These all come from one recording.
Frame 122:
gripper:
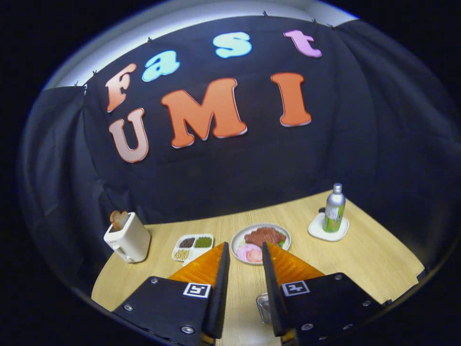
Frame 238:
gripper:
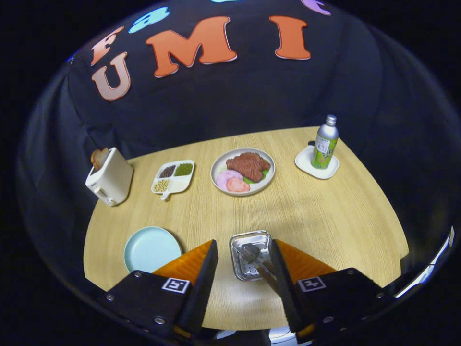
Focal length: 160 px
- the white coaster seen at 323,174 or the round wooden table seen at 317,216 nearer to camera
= round wooden table
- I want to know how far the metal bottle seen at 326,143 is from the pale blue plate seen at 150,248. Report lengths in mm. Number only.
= 594
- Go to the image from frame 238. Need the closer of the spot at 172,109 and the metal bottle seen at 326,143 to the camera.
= metal bottle seen at 326,143
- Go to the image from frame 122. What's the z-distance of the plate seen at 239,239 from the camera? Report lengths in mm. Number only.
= 534
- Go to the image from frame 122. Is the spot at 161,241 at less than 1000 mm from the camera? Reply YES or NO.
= YES.
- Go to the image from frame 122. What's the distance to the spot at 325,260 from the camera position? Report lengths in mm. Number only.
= 333
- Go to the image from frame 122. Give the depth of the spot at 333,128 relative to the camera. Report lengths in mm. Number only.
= 626
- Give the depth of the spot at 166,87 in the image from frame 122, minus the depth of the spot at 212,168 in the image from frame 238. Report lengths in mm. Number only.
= 85
